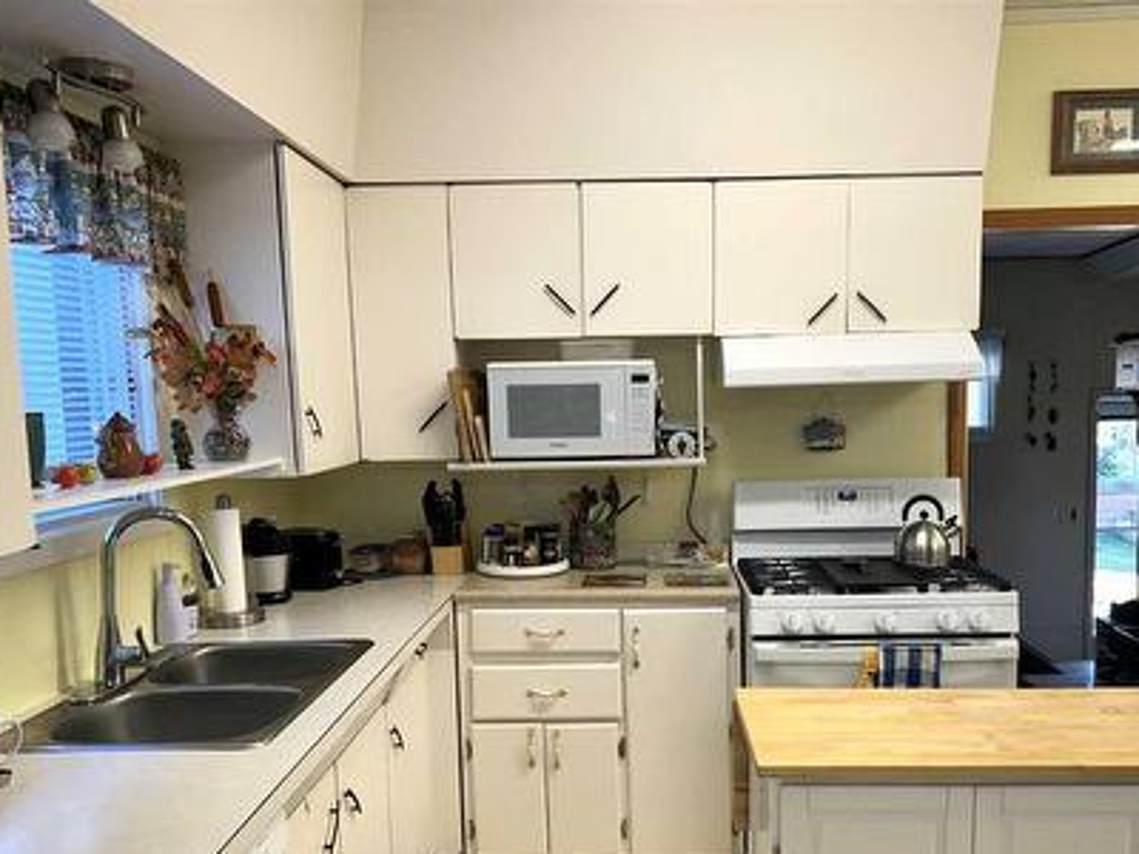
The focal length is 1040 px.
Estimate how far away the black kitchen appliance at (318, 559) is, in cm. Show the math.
Opposite edges: (314, 527), (314, 590)
Actual span ≈ 19.5 cm
Span in the image = 590 - 527 = 63 px
Depth = focal length × actual span / span in the image = 1040 × 19.5 / 63 = 321.9 cm
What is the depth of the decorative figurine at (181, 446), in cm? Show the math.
Opposite edges: (177, 417), (185, 470)
Actual span ≈ 12.8 cm
Span in the image = √((185 - 177)² + (470 - 417)²) = 54 px
Depth = focal length × actual span / span in the image = 1040 × 12.8 / 54 = 246.5 cm
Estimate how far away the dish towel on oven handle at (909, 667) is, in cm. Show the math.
Opposite edges: (878, 665), (941, 665)
Actual span ≈ 17.9 cm
Span in the image = 941 - 878 = 63 px
Depth = focal length × actual span / span in the image = 1040 × 17.9 / 63 = 295.5 cm
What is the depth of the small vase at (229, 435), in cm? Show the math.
Opposite edges: (220, 400), (220, 462)
Actual span ≈ 16.1 cm
Span in the image = 462 - 400 = 62 px
Depth = focal length × actual span / span in the image = 1040 × 16.1 / 62 = 270.1 cm
